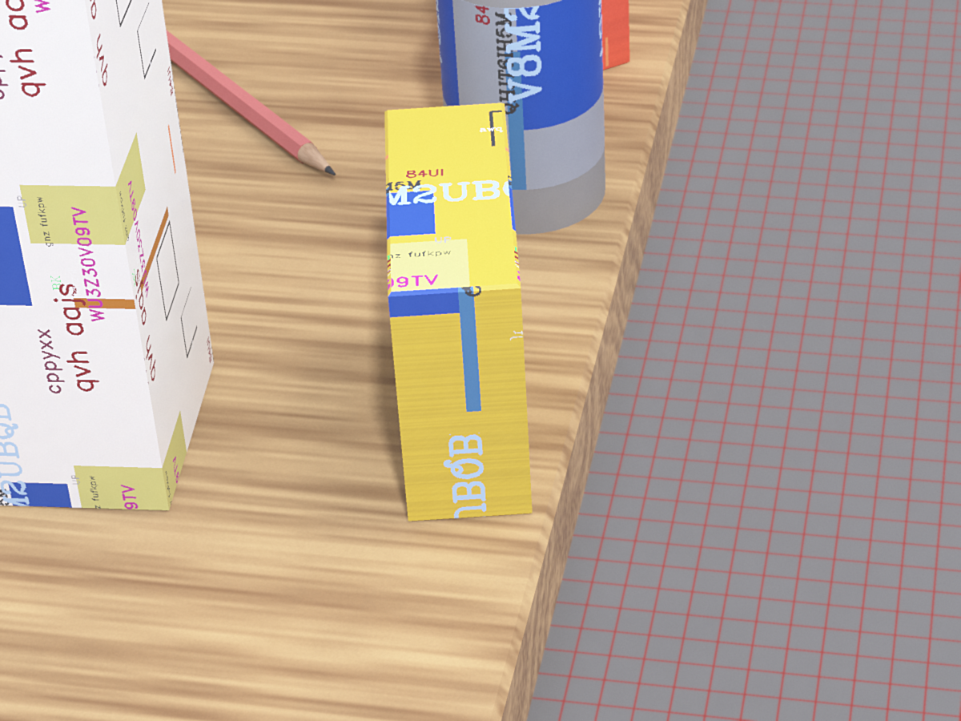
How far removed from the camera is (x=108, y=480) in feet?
2.037

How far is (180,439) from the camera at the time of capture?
0.636m

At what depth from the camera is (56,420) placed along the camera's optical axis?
61.1 centimetres

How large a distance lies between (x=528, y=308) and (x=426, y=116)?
7.4 centimetres

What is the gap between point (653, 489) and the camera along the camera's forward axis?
1.665 meters

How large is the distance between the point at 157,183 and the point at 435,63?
200 millimetres

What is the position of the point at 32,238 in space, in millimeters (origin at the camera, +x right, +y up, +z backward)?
(-102, 28, -578)

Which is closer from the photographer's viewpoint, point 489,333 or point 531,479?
point 489,333

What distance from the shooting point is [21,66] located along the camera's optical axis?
55.0cm

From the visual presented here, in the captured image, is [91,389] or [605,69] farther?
[605,69]

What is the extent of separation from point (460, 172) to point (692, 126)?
55.67 inches

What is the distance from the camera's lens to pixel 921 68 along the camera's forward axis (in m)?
2.062

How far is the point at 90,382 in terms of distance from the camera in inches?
23.72

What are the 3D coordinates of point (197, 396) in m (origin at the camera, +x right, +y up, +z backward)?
(-0.073, -0.009, -0.653)

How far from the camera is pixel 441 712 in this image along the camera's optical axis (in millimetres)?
567

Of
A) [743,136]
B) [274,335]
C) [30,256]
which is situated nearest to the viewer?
[30,256]

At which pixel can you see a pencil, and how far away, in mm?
[246,105], 762 mm

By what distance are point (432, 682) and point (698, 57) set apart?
1565 mm
